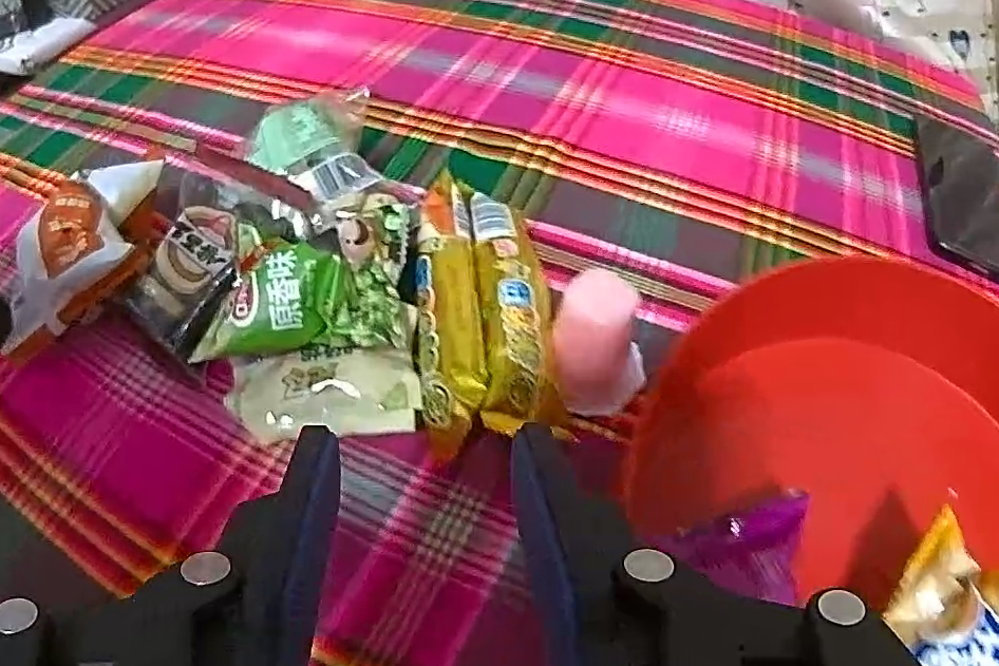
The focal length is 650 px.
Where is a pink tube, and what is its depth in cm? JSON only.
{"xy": [598, 326], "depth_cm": 21.6}
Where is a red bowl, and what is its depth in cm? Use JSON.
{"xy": [846, 400], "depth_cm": 21.7}
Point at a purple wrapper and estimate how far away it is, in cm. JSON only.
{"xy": [751, 532], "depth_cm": 16.0}
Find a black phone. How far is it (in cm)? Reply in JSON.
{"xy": [973, 210], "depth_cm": 29.3}
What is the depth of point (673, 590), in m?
0.07
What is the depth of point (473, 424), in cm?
23.4
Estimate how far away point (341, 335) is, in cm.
22.3
